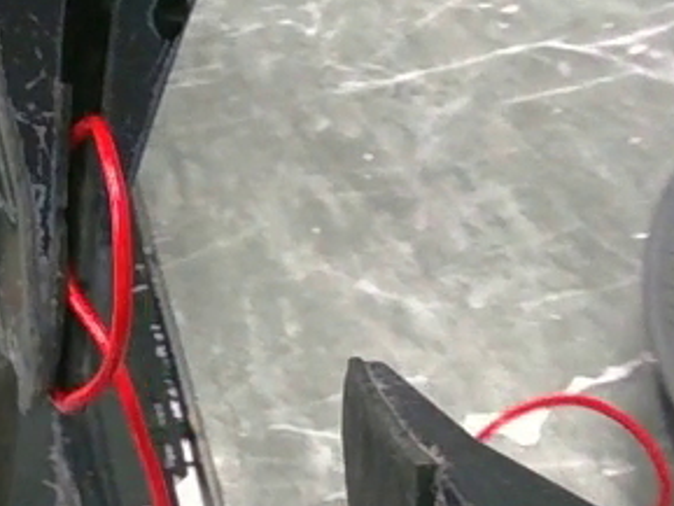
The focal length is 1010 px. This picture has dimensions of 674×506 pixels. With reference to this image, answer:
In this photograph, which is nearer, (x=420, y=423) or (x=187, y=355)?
(x=420, y=423)

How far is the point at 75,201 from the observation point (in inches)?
7.54

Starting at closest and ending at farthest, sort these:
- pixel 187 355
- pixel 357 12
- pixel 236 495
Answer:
1. pixel 236 495
2. pixel 187 355
3. pixel 357 12

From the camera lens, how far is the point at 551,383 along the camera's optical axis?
417 mm

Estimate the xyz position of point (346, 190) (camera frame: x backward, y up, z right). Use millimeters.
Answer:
(-493, 30, 3)

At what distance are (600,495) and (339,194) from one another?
18.5 cm

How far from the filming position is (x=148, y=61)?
19.5cm

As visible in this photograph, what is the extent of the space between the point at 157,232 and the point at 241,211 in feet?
0.16

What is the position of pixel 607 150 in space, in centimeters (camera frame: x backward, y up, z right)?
(-45.8, 4.5, 11.6)

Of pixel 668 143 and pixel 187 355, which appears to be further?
pixel 187 355

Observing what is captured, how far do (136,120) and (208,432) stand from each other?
0.924 ft

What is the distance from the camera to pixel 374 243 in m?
0.47

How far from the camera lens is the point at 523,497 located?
0.09 meters

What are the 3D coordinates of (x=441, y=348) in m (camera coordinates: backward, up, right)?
(-0.439, -0.041, 0.043)

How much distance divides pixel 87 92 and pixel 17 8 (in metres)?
0.02

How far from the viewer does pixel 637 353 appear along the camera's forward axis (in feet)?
1.35

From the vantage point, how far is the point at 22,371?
0.19 metres

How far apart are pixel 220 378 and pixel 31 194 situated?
0.29 meters

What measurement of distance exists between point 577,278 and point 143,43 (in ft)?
0.92

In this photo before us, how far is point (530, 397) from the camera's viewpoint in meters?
0.42

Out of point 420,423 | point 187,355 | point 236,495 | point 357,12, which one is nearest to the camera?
point 420,423

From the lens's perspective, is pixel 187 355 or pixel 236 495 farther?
pixel 187 355

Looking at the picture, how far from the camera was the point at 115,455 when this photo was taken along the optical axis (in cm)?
46.3
